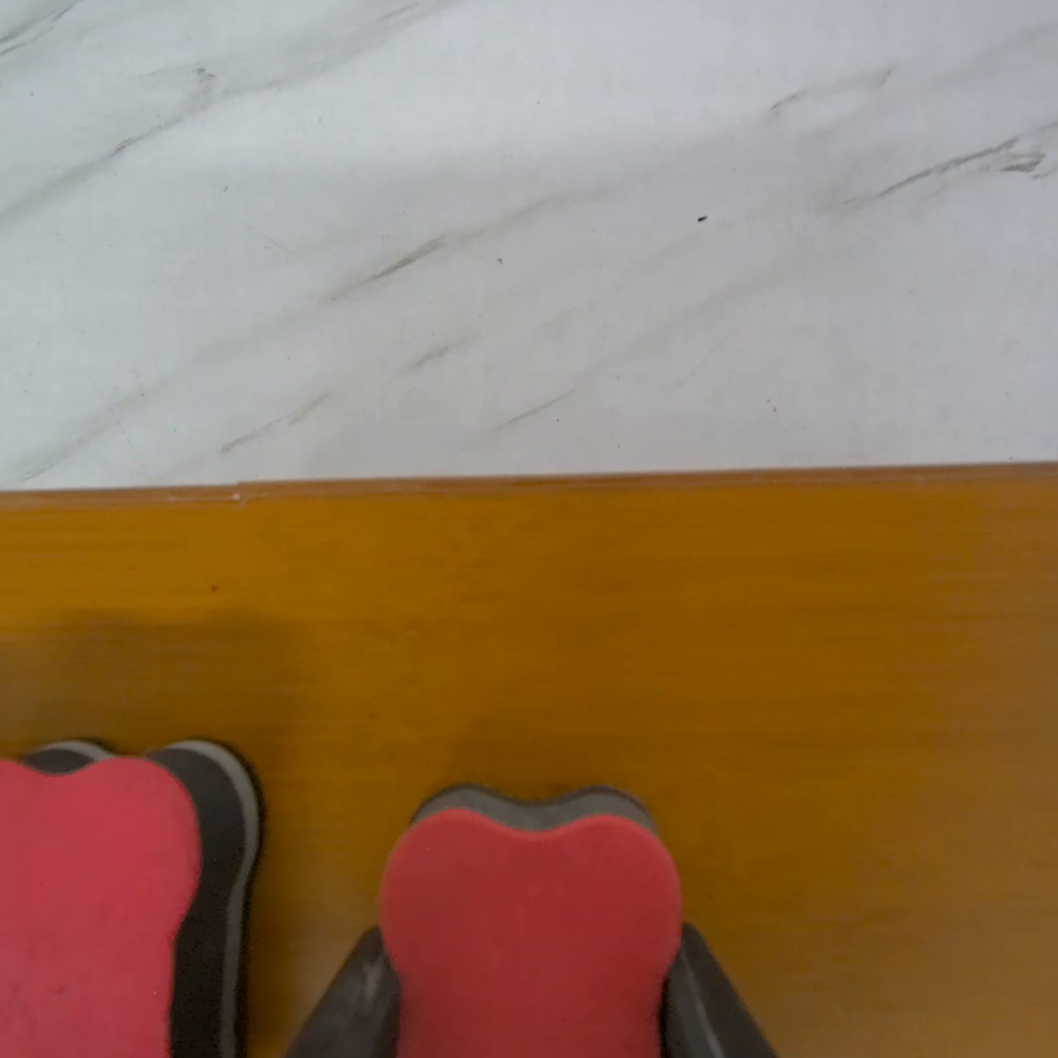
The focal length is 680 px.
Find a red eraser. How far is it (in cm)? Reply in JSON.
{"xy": [527, 1027], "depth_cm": 8.0}
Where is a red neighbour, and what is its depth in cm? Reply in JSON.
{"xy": [50, 964], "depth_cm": 8.6}
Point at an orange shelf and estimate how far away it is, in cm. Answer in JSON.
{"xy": [1001, 756], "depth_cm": 10.5}
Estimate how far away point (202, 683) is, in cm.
10.7
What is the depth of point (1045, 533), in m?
0.107
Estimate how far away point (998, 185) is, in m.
0.260
